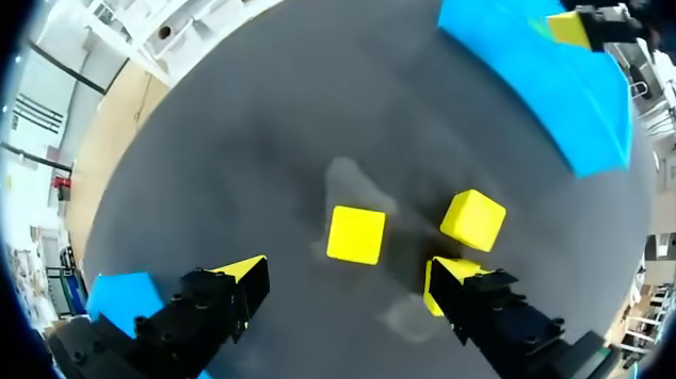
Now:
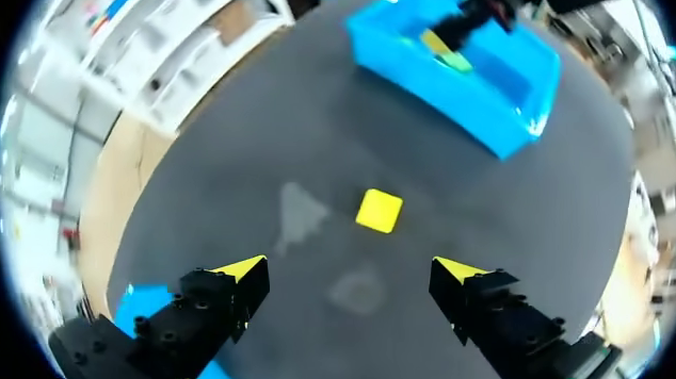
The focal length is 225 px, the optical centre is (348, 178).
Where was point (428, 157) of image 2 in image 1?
[515, 157]
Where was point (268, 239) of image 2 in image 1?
[298, 238]
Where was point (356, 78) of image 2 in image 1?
[434, 41]
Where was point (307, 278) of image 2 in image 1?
[352, 298]
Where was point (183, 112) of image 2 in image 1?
[191, 63]
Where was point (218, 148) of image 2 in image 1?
[232, 98]
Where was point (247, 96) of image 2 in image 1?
[283, 36]
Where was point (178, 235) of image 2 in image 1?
[164, 213]
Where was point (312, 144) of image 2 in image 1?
[378, 111]
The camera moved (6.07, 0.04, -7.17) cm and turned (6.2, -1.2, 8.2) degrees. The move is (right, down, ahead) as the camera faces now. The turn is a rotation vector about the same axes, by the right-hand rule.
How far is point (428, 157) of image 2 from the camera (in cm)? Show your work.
Match in image 1: (515, 157)
Lens distortion: too large to triangulate
Depth: about 22.5 cm
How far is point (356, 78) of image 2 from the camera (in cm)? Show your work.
Match in image 1: (434, 41)
Lens distortion: too large to triangulate
Depth: about 26.7 cm
